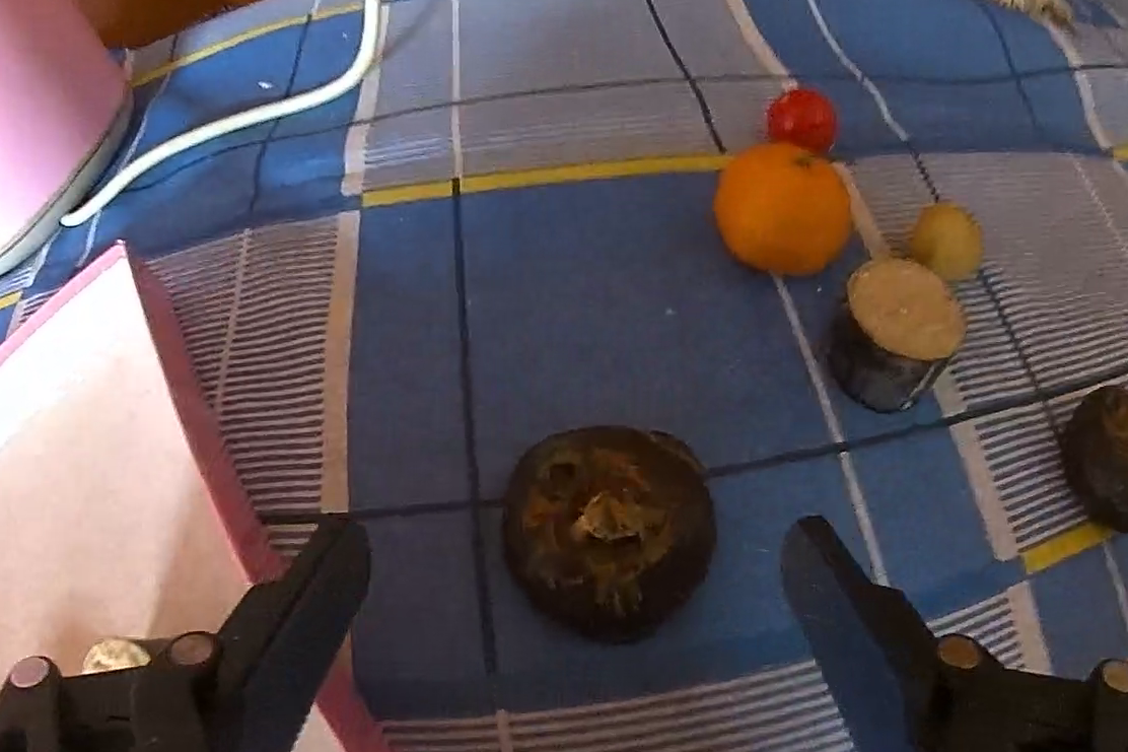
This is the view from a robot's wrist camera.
The dark wrinkled fruit at <609, 510> has a depth from the camera of 11.9 centimetres.
The red fruit at <800, 117> has a depth from the camera of 19.1 centimetres.
Edge to edge, the dark wrinkled fruit at <609, 510> spans 4.4 centimetres.
